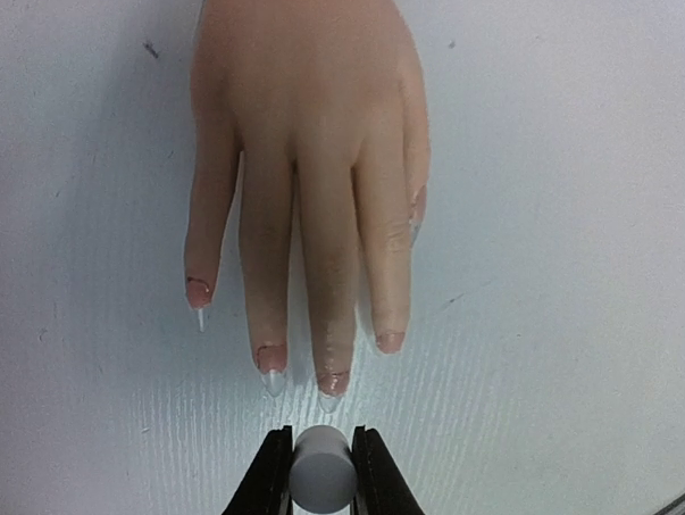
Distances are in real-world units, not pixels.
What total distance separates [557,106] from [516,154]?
0.045m

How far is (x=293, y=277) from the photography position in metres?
0.125

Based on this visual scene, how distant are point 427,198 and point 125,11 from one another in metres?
0.152

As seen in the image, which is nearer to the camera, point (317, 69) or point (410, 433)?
point (317, 69)

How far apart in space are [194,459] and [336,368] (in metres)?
0.077

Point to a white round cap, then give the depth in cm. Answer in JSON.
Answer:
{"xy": [320, 472], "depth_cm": 7.2}

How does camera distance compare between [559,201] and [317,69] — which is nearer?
[317,69]

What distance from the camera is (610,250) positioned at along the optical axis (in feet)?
0.617

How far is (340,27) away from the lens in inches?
4.21

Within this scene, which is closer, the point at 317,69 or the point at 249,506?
the point at 249,506

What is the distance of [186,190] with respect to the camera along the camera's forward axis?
0.437 feet

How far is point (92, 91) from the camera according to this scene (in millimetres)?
121

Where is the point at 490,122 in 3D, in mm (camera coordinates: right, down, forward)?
(69, -62, 163)

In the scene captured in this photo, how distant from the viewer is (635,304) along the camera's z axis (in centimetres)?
19.8

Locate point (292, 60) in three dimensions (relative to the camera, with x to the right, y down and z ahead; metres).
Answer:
(-0.014, -0.057, 0.102)

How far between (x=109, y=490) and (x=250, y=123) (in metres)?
0.164

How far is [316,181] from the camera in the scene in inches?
4.35

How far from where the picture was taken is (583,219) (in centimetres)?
18.1
